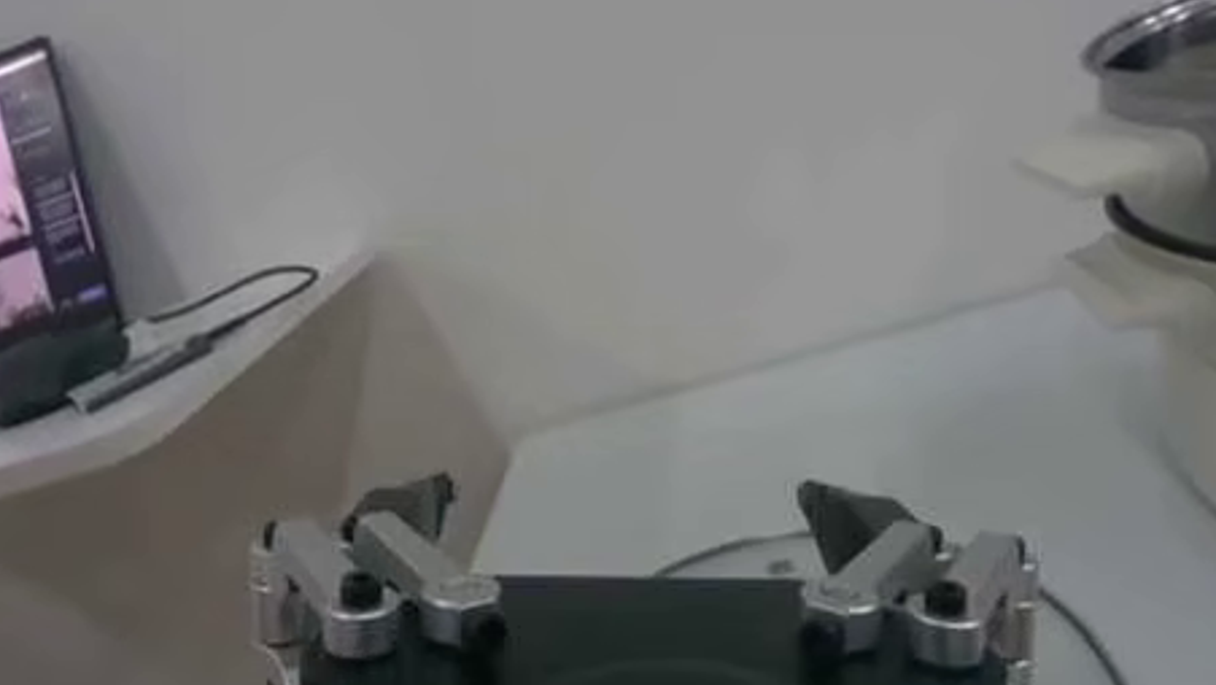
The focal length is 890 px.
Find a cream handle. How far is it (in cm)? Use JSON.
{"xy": [1133, 295], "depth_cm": 37.8}
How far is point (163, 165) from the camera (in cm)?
75.8
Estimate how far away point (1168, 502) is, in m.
0.44
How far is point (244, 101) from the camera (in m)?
0.73
